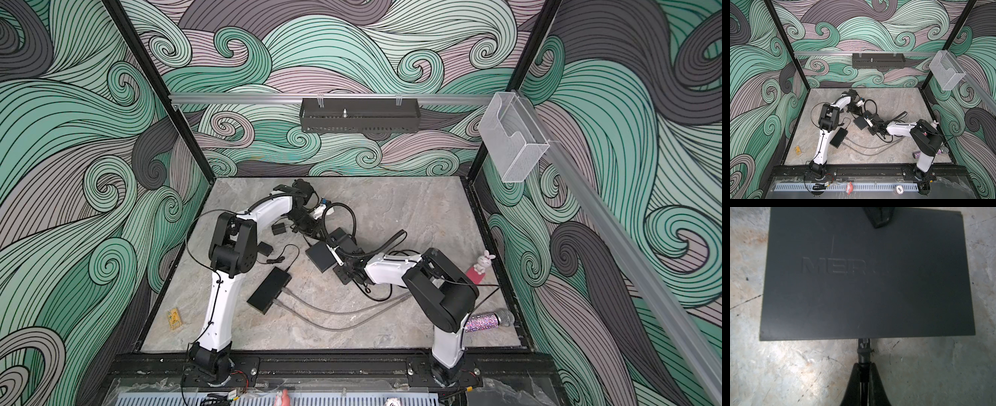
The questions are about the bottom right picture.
Please estimate how far the plug located at (864,345) lies from the switch located at (866,276). Tell me briefly.

Around 5.2 cm, point to point.

Depth to point (868,374), please. Tell me briefly.

Approximately 8.4 cm.

how far point (909,375) from point (979,297)
Tell me briefly.

Looks like 11.0 cm.

Q: distance between point (868,374) and point (973,361)? Tell me briefly.

It comes to 10.9 cm.

Find the depth of the plug located at (864,345). Tell me briefly.

It's roughly 8.9 cm from the lens.

